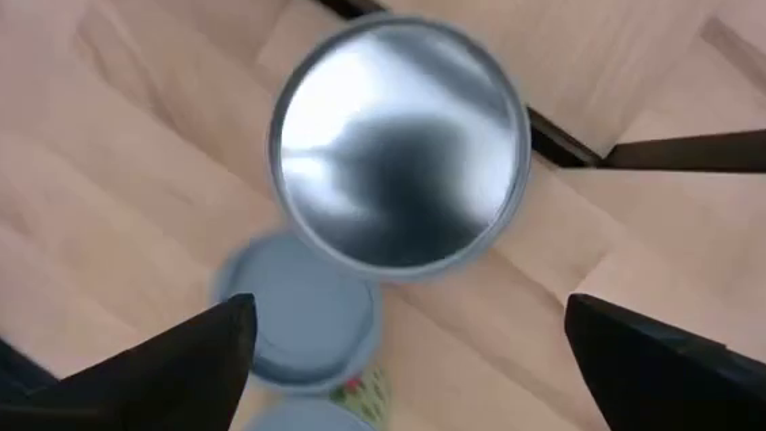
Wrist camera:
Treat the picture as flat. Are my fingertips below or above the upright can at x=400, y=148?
below
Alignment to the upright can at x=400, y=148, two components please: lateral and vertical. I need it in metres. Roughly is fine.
left: 0.00 meters, then up: 0.04 meters
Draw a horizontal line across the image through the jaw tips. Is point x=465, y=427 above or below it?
below
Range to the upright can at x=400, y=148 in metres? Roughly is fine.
0.12 meters
